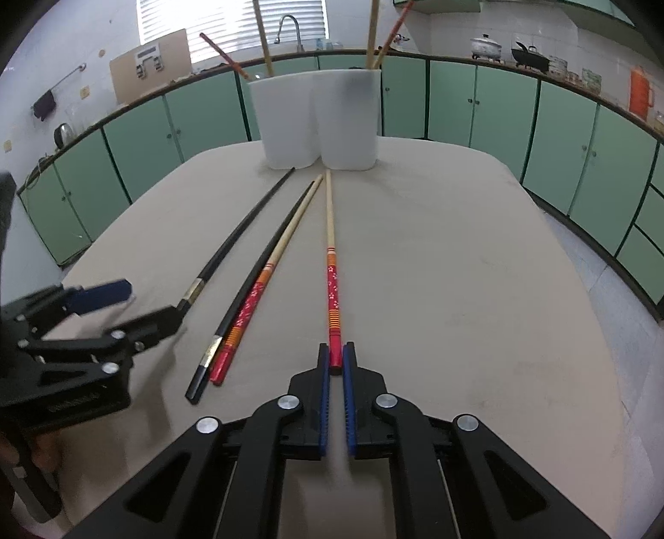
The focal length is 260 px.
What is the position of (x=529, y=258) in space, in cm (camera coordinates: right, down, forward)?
(15.3, -1.1, 16.2)

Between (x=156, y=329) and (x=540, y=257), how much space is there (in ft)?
0.87

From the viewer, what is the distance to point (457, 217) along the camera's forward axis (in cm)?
20.6

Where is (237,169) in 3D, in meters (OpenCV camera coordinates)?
(-0.136, -0.146, 0.344)

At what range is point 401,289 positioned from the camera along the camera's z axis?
0.499ft

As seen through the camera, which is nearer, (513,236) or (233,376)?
(233,376)

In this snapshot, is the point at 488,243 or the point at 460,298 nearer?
the point at 460,298

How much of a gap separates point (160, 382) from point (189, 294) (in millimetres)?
65

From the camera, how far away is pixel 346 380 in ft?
0.30

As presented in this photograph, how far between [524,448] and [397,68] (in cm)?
205.4

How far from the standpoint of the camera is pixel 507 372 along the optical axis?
4.08 inches

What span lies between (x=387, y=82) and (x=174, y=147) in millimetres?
1452

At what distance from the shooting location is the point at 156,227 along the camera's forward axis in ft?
0.82

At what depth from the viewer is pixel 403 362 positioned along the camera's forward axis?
11.8 centimetres

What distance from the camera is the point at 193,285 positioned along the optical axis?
0.549 ft

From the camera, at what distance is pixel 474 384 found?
104 mm

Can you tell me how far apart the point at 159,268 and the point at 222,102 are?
1.47m

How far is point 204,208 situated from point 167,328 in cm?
18.1

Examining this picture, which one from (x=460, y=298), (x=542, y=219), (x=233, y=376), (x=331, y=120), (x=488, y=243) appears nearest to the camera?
(x=233, y=376)

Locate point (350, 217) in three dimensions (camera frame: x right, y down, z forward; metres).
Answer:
(0.015, -0.043, 0.214)

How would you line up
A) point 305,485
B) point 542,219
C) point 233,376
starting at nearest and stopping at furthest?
1. point 305,485
2. point 233,376
3. point 542,219

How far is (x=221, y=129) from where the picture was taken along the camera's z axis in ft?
4.27

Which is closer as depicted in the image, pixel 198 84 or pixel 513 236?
pixel 513 236
